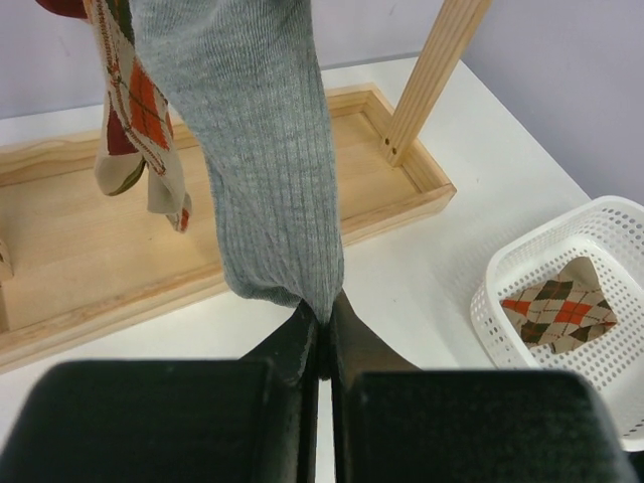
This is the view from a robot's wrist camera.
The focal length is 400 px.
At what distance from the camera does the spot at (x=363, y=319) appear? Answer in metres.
0.479 metres

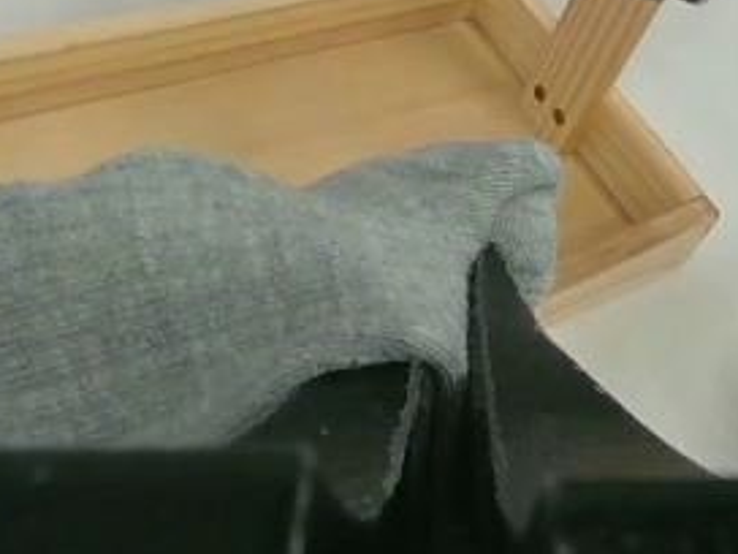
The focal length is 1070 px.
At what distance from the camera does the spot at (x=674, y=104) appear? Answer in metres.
0.722 metres

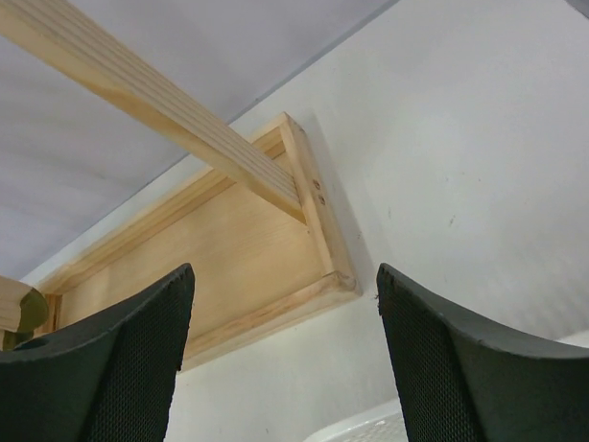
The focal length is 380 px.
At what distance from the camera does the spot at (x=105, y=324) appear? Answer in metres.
0.086 metres

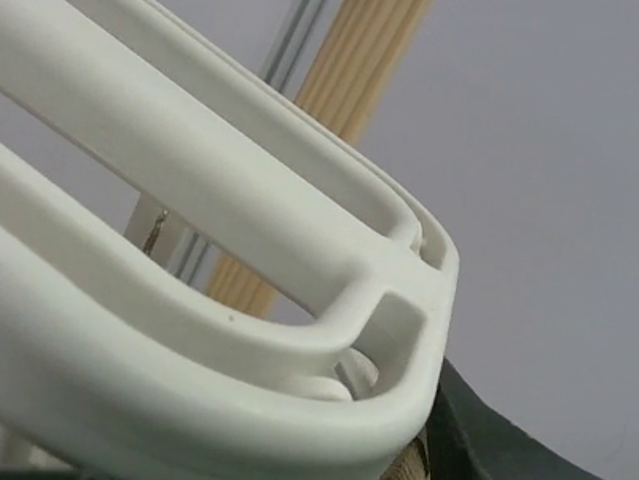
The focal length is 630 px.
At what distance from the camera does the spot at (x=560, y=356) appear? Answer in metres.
0.744 metres

